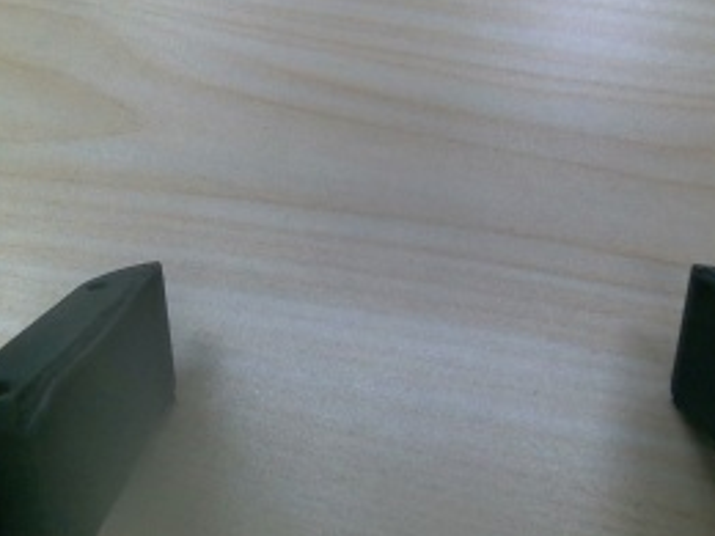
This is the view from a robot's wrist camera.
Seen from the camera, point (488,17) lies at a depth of 14.3 cm.
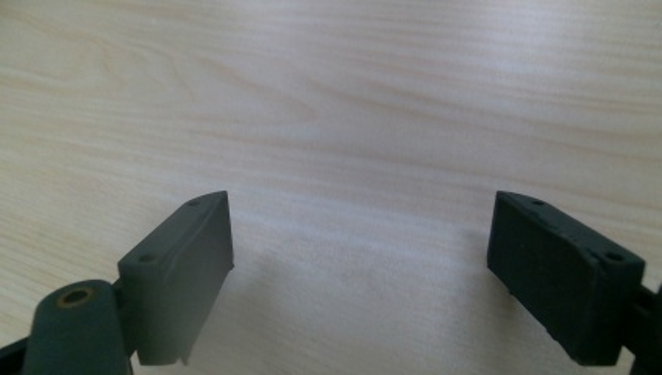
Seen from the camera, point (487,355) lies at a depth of 9.6 cm.
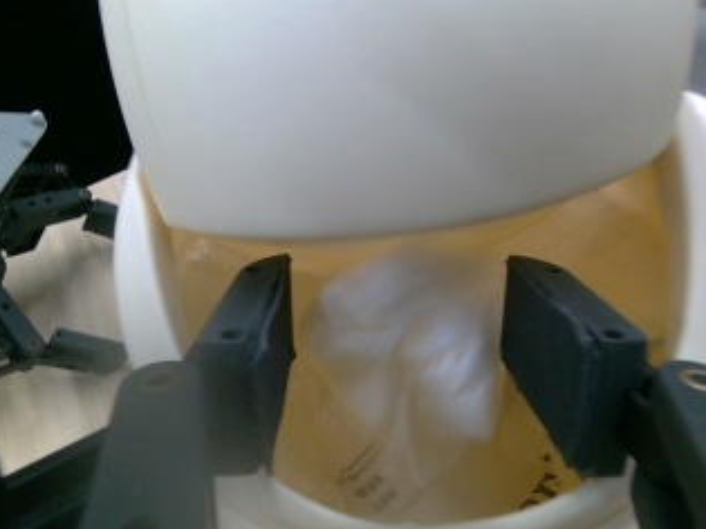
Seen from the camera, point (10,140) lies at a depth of 22.5 cm.
